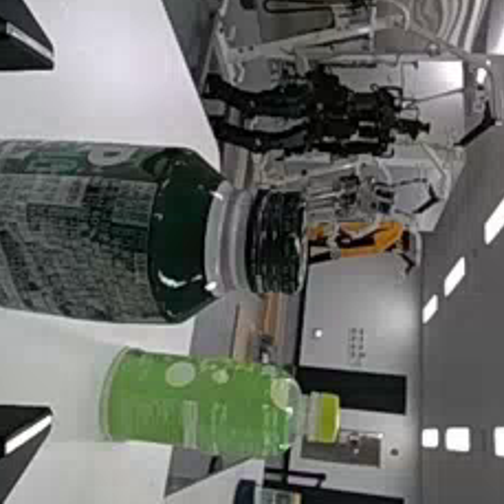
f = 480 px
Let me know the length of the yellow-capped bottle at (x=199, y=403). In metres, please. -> It comes to about 0.148 m.
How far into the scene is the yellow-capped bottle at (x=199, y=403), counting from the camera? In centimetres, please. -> The camera is 29.4 cm from the yellow-capped bottle at (x=199, y=403).
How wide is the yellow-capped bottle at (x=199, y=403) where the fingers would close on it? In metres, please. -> It's about 0.056 m across.
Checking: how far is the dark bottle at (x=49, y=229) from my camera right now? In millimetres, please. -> The camera is 157 mm from the dark bottle at (x=49, y=229).
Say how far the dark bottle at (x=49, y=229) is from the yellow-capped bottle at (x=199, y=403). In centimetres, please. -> 17.5 cm or so.
